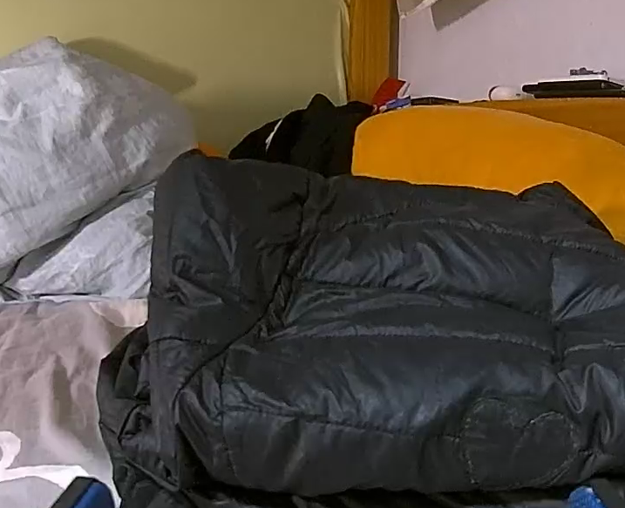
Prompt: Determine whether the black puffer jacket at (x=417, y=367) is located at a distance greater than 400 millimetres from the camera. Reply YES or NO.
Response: NO

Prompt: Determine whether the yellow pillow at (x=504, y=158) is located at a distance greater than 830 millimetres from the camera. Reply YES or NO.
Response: NO

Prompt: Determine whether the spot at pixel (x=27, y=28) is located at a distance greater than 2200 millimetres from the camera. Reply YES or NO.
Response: NO

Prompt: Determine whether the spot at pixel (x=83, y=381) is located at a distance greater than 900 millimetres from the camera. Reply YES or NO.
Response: NO

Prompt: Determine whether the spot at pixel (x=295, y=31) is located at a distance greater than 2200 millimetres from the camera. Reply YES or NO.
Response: NO

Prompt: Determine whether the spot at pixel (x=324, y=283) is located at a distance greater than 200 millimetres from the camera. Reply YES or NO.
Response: YES

